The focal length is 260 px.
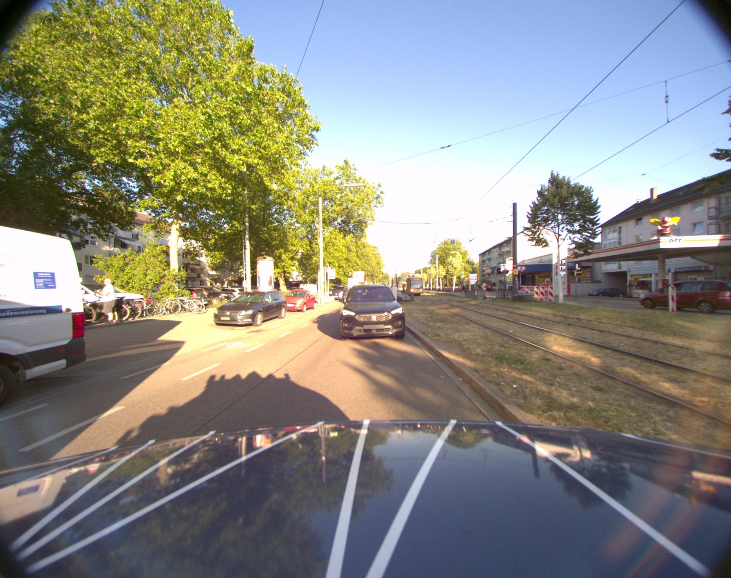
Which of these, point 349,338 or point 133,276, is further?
point 133,276

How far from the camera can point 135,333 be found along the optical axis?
909cm

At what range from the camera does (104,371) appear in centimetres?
547

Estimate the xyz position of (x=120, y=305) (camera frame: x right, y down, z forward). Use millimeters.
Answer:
(-9522, 517, 9918)

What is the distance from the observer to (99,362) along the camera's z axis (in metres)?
5.95

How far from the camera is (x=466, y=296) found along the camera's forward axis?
30.8m

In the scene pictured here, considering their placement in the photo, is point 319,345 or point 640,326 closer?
point 319,345

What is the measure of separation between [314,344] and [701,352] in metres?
9.25

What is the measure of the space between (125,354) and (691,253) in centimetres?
4561

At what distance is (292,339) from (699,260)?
147 ft

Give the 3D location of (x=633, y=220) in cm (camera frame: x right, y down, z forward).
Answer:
(4000, -1068, 3850)

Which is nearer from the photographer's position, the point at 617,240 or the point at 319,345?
the point at 319,345

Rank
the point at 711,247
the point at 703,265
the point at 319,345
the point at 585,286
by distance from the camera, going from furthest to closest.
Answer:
the point at 585,286 > the point at 703,265 > the point at 711,247 > the point at 319,345

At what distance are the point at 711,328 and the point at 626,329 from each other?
2068 mm

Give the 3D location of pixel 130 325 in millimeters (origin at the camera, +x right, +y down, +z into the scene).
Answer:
(-9319, 1336, 10120)

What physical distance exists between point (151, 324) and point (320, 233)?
52.2 feet

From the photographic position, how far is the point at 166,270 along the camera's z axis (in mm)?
14864

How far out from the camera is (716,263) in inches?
1116

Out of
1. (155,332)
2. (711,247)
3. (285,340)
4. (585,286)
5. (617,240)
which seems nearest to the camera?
(285,340)

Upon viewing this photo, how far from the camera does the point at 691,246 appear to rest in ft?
68.3

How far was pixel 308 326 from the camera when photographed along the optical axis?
11.3m

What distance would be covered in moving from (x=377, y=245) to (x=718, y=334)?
72491mm

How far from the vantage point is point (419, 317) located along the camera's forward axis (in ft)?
40.3
